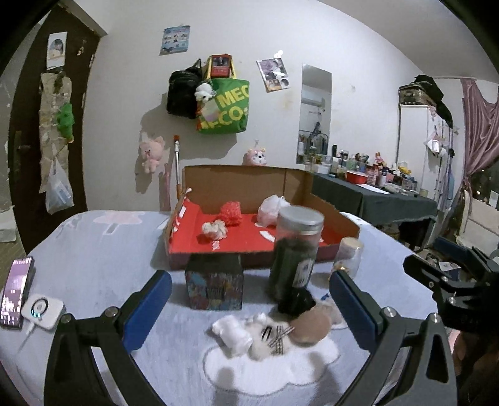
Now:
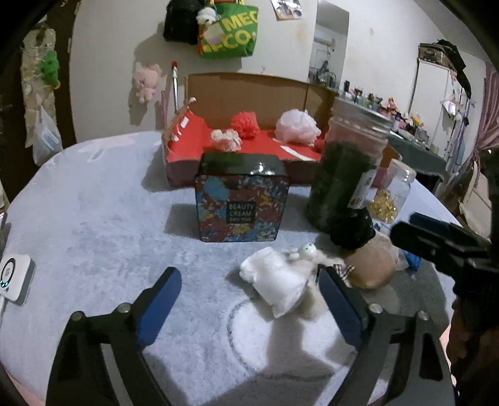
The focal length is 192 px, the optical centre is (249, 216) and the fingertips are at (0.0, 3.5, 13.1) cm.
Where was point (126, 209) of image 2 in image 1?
[139, 282]
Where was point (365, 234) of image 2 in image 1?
[298, 306]
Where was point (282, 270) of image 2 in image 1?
[237, 328]
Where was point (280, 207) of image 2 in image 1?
[239, 290]
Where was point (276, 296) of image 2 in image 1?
[232, 343]
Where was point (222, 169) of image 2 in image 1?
[202, 265]
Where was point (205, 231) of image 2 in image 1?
[193, 303]
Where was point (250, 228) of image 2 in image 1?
[222, 302]
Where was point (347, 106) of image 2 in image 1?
[285, 219]
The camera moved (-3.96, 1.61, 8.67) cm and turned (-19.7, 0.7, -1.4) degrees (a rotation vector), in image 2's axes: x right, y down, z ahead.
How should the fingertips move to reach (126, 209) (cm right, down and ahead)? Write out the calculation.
Match in image 1: (139, 282)
Lens distortion: too large to triangulate
Estimated depth: about 18.0 cm
Right of the camera: about -13.7 cm
Down from the camera: about -0.8 cm
From the fingertips = (right, down, depth) - fingertips = (-13.7, -0.8, 18.0) - (0.0, 3.5, 13.1) = (-13.7, -4.3, 4.9) cm
Is that point where the fingertips would close? no
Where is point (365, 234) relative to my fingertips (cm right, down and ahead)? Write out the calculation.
Match in image 1: (298, 306)
Lens distortion: too large to triangulate
Estimated depth: about 13.4 cm
Right of the camera: about 9.3 cm
Down from the camera: about 1.4 cm
From the fingertips = (right, down, depth) - fingertips = (9.3, 1.4, 13.4) - (0.0, 3.5, 13.1) = (9.3, -2.1, 0.3) cm
Is that point where the fingertips would close? no
